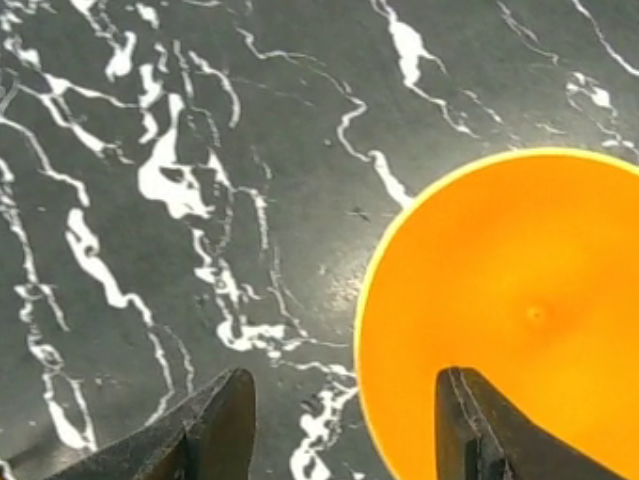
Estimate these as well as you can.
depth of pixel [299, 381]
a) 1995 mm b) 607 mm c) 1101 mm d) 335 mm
d
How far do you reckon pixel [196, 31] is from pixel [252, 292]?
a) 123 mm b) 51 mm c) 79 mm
a
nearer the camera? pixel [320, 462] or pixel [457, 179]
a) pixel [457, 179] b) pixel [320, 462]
a
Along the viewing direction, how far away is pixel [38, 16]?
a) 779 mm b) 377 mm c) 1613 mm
b
